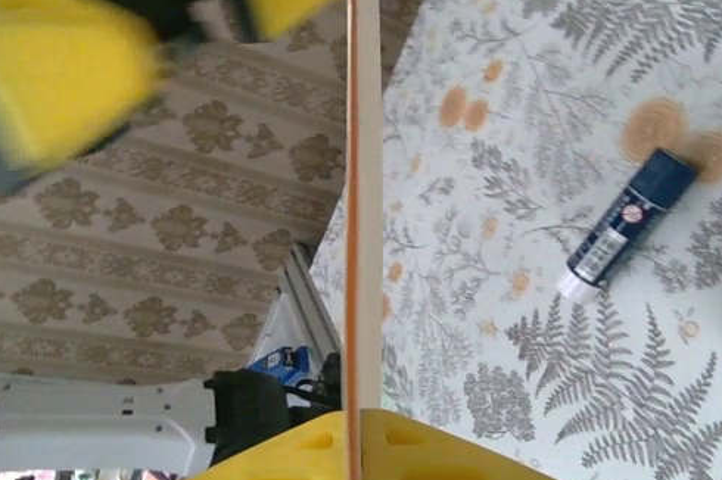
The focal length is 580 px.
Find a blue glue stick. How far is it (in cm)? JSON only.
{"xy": [660, 183], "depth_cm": 29.9}
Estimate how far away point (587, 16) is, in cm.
40.1
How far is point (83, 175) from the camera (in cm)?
66.9
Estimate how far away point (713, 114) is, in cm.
30.3
